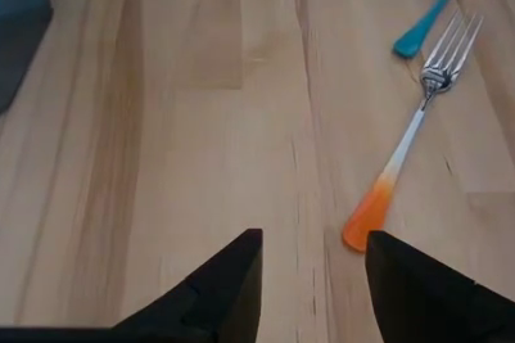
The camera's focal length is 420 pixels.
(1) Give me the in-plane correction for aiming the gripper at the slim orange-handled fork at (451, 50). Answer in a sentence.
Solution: Move 12.0 cm to the right and 4.1 cm up to align with the slim orange-handled fork.
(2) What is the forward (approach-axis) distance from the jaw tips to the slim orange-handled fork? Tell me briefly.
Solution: 24.3 cm forward.
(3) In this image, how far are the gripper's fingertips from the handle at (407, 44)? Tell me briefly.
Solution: 25.8 cm.
